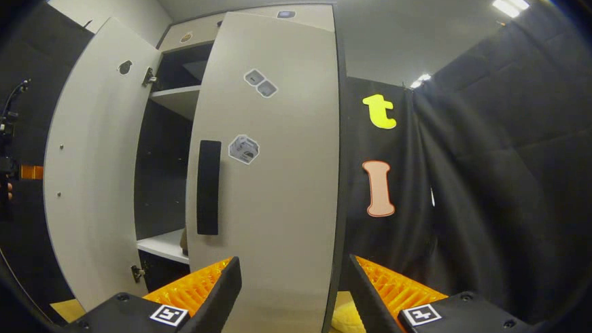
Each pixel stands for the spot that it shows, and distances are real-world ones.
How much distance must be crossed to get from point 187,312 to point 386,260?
44.48 inches

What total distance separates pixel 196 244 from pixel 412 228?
1039 millimetres

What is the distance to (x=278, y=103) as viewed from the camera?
366mm

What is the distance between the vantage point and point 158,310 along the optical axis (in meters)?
0.059

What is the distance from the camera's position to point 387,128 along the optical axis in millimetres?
1184

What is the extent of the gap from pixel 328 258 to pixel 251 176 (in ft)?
0.694

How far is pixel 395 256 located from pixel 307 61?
3.511 feet

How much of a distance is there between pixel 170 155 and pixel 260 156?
0.426 metres

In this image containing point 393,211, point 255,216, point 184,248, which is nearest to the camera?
point 255,216

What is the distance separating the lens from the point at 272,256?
33.8 centimetres

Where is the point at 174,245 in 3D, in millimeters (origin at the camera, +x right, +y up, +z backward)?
(-321, -237, -473)

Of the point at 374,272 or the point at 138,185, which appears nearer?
the point at 374,272

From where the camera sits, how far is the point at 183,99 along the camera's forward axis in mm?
523

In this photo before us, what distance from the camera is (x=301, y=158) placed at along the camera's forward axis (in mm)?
362

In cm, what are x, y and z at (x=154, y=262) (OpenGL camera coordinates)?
(-41.0, -31.5, -47.1)

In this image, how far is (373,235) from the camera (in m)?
0.998

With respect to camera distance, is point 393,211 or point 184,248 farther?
point 393,211

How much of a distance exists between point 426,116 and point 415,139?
0.176m

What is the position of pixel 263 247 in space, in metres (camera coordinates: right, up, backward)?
(-0.055, -0.154, -0.337)

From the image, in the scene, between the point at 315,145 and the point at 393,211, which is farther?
the point at 393,211

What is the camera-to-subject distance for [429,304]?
6.5 centimetres

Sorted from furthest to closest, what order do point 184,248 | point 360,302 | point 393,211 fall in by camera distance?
point 393,211 > point 184,248 > point 360,302

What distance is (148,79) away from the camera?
0.443m
